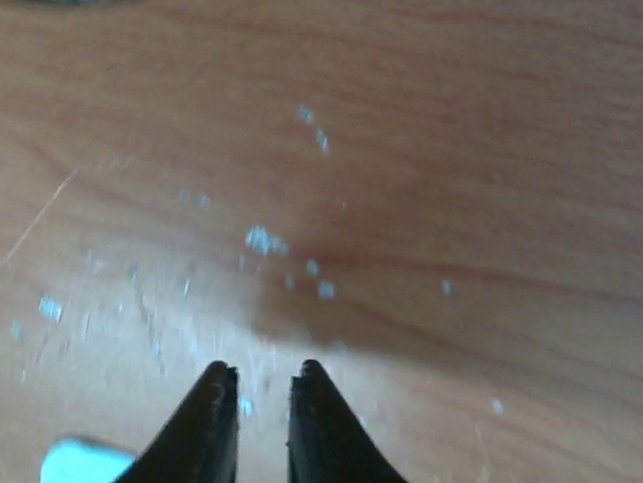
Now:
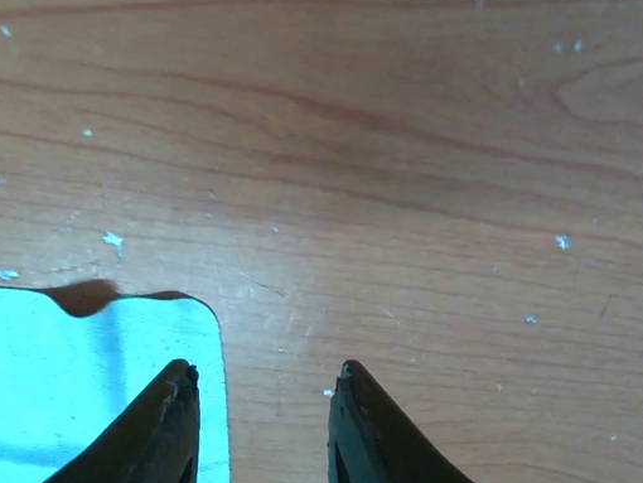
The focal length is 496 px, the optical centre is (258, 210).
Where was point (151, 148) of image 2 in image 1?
[568, 440]
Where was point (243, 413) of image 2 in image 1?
out of view
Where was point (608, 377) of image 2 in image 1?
out of view
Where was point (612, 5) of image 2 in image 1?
out of view
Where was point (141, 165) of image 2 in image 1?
[547, 453]
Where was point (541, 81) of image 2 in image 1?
out of view
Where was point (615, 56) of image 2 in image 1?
out of view
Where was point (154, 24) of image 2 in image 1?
[632, 322]
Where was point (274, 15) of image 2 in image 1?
out of view
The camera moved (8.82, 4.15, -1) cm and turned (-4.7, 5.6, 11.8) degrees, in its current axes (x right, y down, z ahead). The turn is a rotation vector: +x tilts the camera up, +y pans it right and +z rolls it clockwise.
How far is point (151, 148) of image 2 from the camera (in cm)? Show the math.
Same point in image 1: (568, 440)
Lens distortion: small
Corrected for the turn = (568, 440) rotated by (4.7, -5.6, -11.8) degrees = (530, 324)
Disparity in x = 530 - 151 = 379 px
Pixels from centre = 530 - 258 = 272 px
Depth = (focal length × move right - pixels from centre × move ahead) / disparity = (496 × 8.82 - 272 × (-1)) / 379 = (4374.72 - (-272)) / 379 = 4646.72 / 379 = 12.3 cm
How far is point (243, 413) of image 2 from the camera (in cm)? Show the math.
Same point in image 1: out of view, so can't triangulate
Estimated depth ≈ 14.8 cm
